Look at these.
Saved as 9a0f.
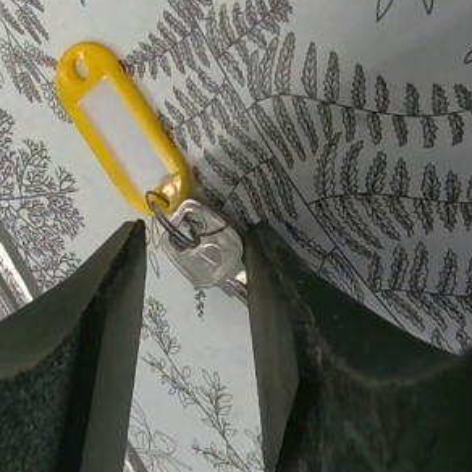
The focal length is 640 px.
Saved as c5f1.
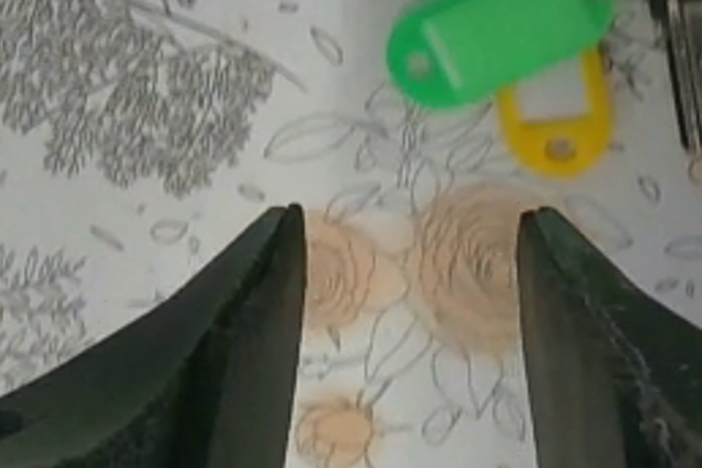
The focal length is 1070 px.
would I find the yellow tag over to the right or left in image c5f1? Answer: right
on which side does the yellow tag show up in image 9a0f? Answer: left
